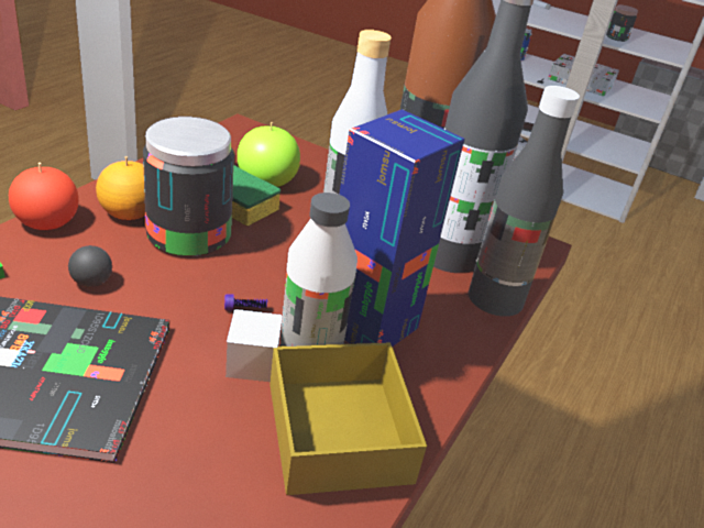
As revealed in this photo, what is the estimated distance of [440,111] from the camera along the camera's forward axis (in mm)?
766

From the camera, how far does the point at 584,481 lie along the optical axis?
158.6 centimetres

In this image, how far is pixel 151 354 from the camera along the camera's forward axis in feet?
1.969

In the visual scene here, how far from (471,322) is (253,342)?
0.782ft

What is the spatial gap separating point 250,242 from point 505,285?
0.277 meters

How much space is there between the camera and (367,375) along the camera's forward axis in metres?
0.619

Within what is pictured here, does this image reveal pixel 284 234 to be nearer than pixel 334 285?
No

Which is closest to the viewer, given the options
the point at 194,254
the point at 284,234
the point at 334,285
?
the point at 334,285

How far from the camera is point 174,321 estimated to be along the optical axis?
654mm

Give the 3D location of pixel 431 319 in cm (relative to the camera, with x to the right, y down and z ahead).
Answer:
(8.0, 5.6, 70.8)

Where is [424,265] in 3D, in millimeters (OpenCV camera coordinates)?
(64, 1, 632)

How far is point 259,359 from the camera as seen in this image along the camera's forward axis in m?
0.593

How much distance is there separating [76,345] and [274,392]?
0.174 m

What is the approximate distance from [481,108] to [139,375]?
393mm

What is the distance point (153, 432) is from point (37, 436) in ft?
0.269

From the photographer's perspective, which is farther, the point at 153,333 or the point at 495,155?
the point at 495,155

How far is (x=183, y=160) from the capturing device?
670mm

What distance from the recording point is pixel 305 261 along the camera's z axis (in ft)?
1.809

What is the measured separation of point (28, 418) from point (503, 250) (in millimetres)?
439

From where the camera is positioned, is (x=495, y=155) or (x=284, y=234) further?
(x=284, y=234)

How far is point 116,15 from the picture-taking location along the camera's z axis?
1958 mm

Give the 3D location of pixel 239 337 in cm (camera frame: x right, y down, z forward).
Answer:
(-9.4, 6.1, 58.9)

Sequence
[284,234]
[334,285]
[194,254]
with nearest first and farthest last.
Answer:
[334,285]
[194,254]
[284,234]
